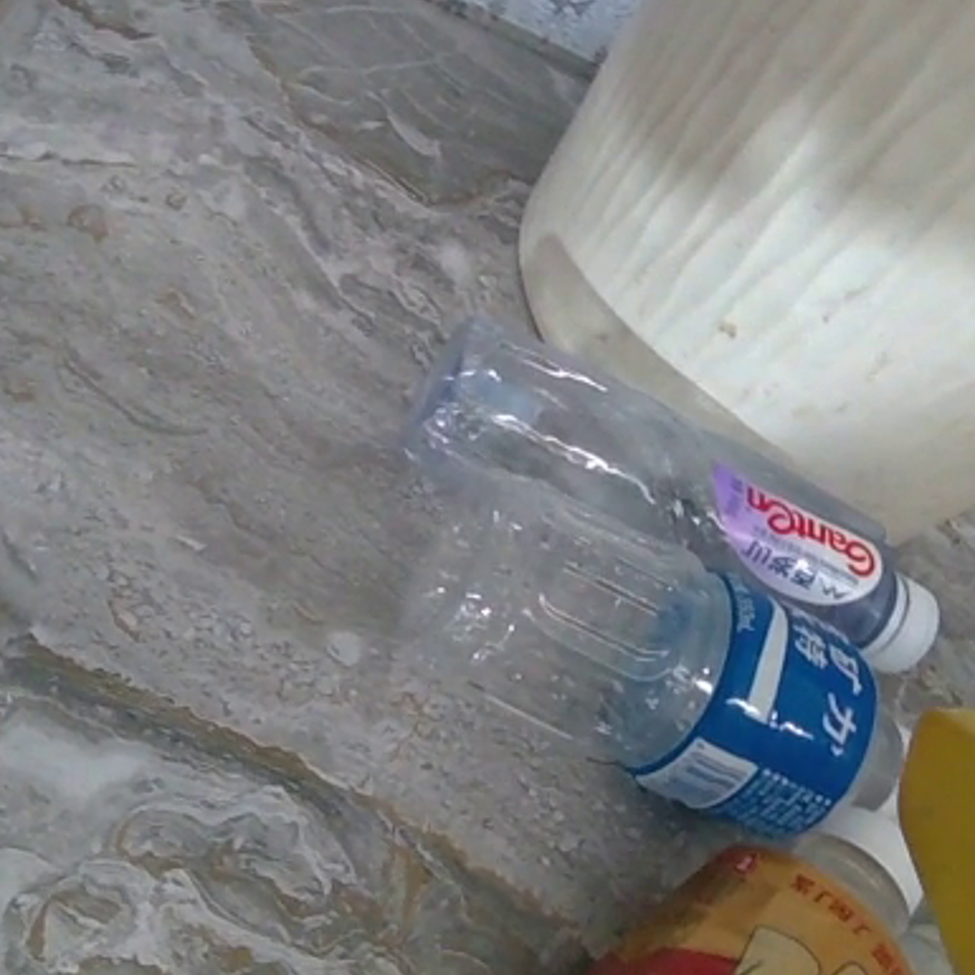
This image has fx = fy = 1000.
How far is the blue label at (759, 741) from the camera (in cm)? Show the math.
True span ≈ 5.8 cm
Edge pixels: (724, 816), (817, 622)
Span in pixels = √((817 - 724)² + (816 - 622)²) = 215 px
Depth = focal length · true span / span in pixels = 1000 · 5.8 / 215 = 27.0 cm
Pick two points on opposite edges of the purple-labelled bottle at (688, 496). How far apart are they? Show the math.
True span ≈ 18.1 cm
Edge pixels: (426, 382), (935, 604)
Span in pixels = √((935 - 426)² + (604 - 382)²) = 555 px
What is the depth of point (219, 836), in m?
0.243
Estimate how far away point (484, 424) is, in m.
0.294
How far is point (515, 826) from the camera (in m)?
0.273
